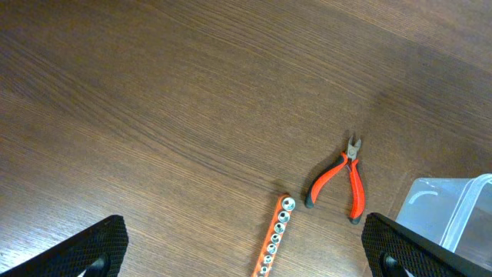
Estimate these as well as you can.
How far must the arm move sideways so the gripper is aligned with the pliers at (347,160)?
13.1 cm to the right
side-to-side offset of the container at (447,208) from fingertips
20.5 cm to the right
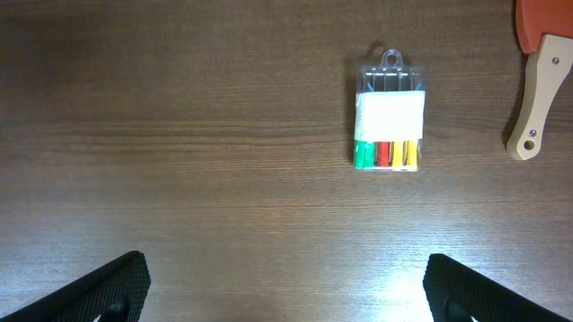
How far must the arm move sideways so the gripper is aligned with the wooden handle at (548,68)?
27.3 cm to the right
